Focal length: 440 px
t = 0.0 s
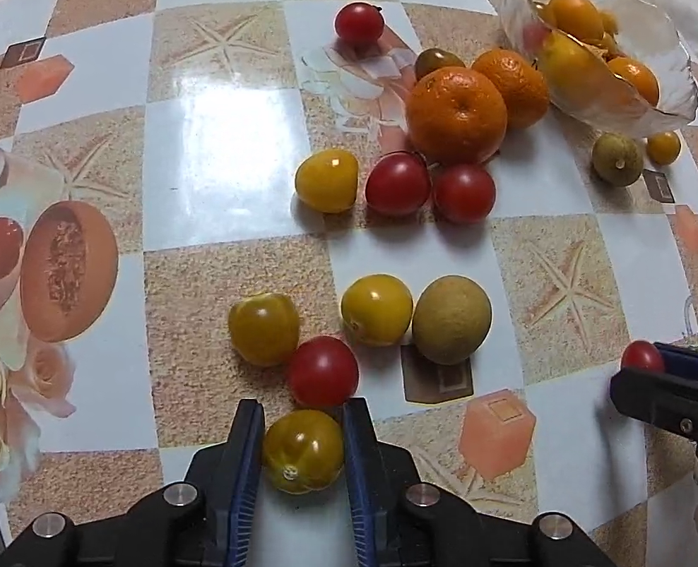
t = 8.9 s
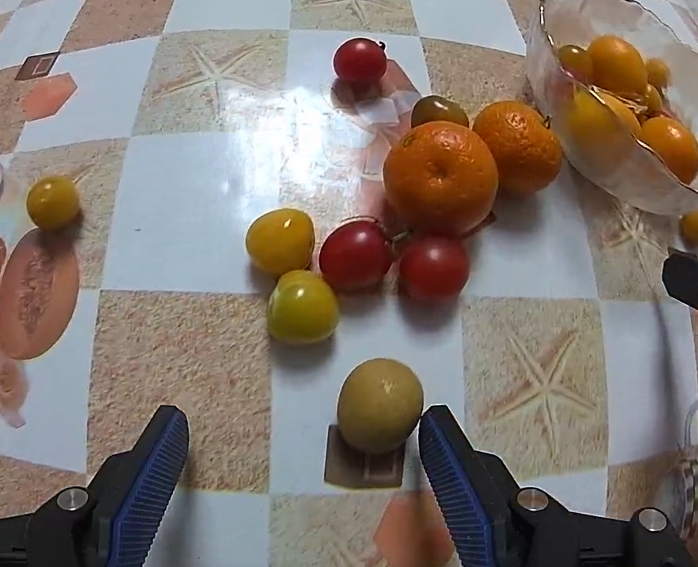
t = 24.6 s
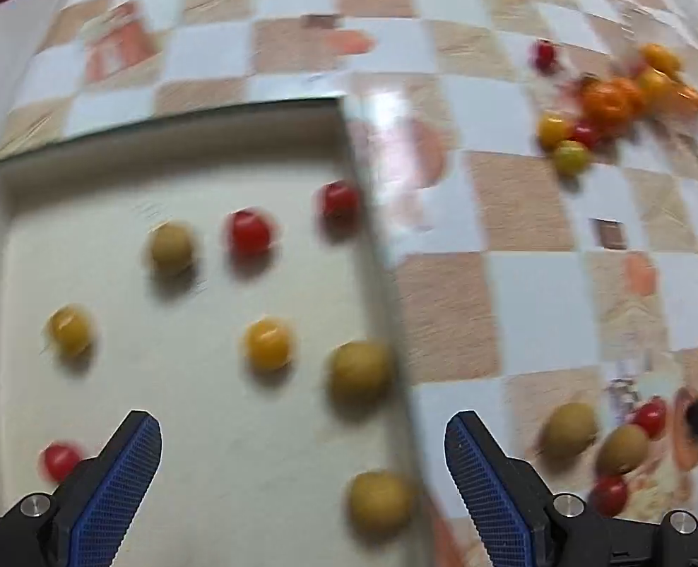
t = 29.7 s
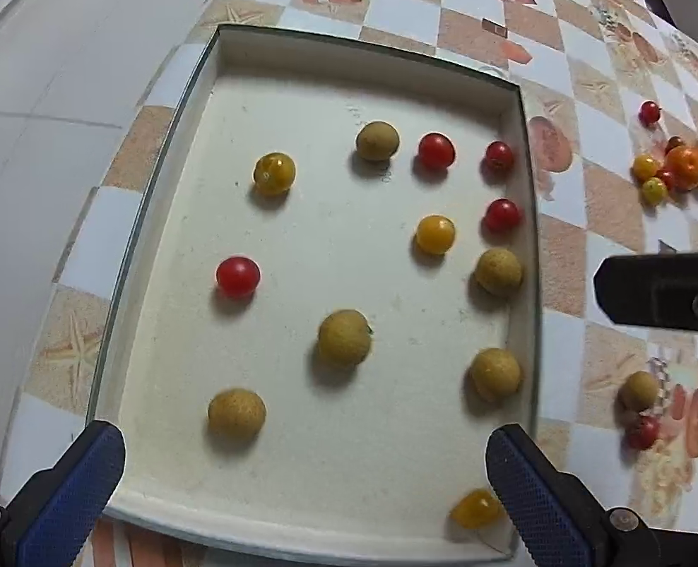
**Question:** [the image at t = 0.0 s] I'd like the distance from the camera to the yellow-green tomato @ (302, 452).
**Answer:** From the look of it, the yellow-green tomato @ (302, 452) is 10.9 cm from the camera.

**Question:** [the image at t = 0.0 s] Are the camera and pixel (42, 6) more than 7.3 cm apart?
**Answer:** Yep.

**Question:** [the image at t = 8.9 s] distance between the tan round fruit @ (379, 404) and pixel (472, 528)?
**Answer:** The real-world distance between the tan round fruit @ (379, 404) and pixel (472, 528) is approximately 4.7 cm.

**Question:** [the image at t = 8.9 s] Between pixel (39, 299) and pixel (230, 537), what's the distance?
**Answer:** Pixel (230, 537) lies at a distance from pixel (39, 299) of about 11.0 cm.

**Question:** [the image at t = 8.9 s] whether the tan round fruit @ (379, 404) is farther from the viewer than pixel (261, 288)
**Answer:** Nope.

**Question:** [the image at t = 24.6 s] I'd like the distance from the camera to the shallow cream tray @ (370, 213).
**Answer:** Relative to the camera, the shallow cream tray @ (370, 213) sits at a depth of 18.9 cm.

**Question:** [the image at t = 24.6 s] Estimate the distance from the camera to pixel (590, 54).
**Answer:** From the look of it, pixel (590, 54) is 30.5 cm from the camera.

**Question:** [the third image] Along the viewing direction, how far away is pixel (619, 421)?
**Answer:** Seen from the camera, pixel (619, 421) lies at a depth of 20.0 cm.

